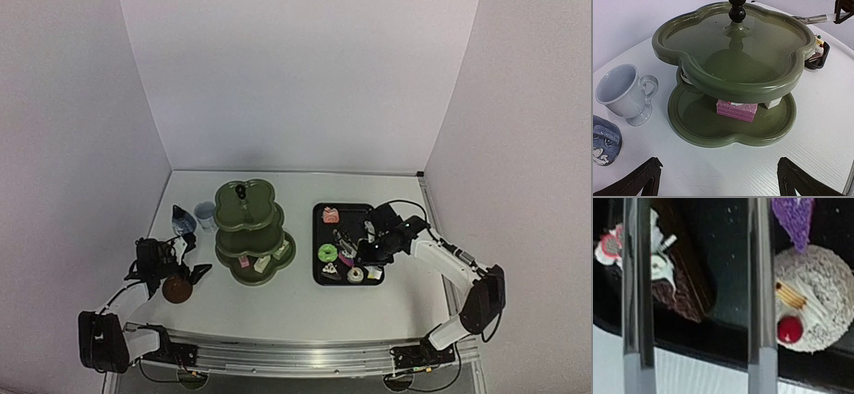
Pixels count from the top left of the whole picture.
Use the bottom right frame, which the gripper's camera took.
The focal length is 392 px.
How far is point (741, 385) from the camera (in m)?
0.237
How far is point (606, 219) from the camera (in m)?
0.237
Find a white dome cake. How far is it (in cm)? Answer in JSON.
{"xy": [813, 295], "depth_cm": 17.9}
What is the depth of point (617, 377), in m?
0.266
